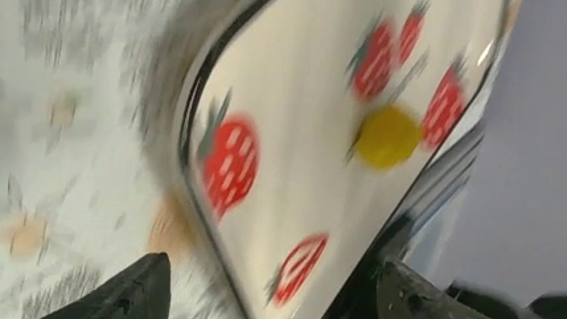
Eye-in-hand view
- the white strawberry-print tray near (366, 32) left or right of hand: right
